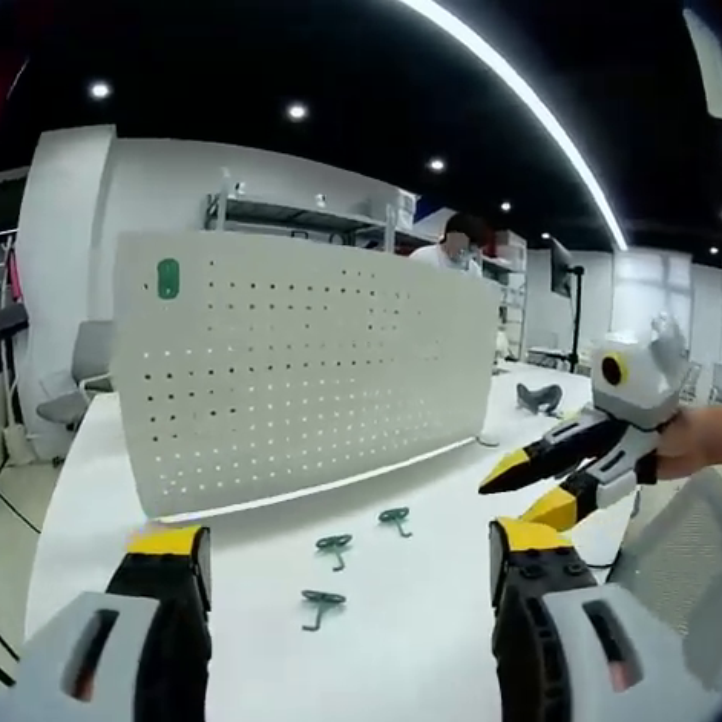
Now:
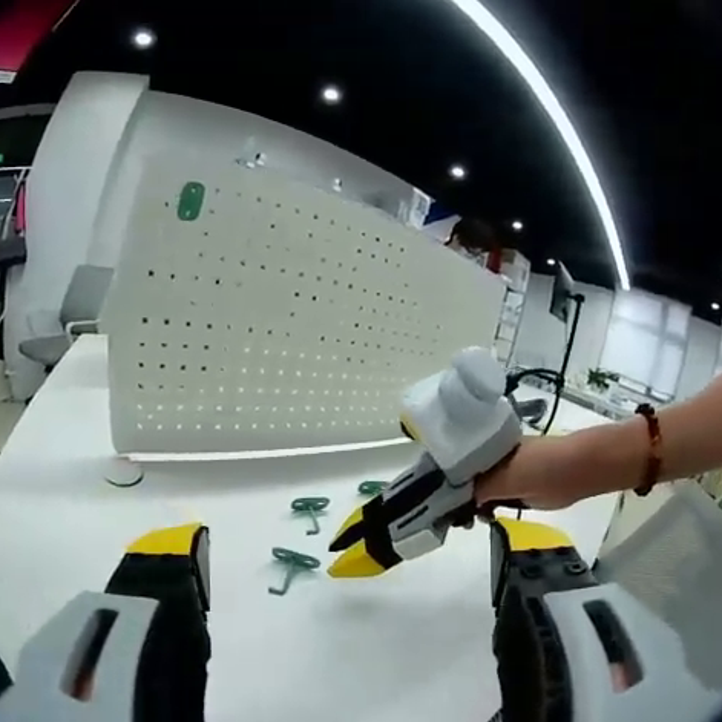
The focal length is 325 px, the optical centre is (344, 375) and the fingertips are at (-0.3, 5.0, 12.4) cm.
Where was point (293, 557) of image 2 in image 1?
[321, 596]
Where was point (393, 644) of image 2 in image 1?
[418, 665]
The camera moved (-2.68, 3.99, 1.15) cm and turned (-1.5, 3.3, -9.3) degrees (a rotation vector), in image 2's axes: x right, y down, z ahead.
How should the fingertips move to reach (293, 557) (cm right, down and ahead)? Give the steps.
In image 1: (321, 596)
Lens distortion: too large to triangulate
Depth by eye ≈ 25.5 cm
Right of the camera ≈ -4.5 cm
Down from the camera ≈ 16.2 cm
Offset = (right, down, depth) - fingertips = (-4.5, 16.2, 25.5) - (-0.3, 5.0, 12.4) = (-4.2, 11.2, 13.1) cm
Would the fingertips close on that exact spot? no
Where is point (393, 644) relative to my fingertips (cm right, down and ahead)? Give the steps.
In image 1: (418, 665)
Lens distortion: too large to triangulate
Depth by eye ≈ 19.0 cm
Right of the camera ≈ 3.9 cm
Down from the camera ≈ 21.4 cm
Offset = (right, down, depth) - fingertips = (3.9, 21.4, 19.0) - (-0.3, 5.0, 12.4) = (4.2, 16.4, 6.6) cm
Would the fingertips close on that exact spot? no
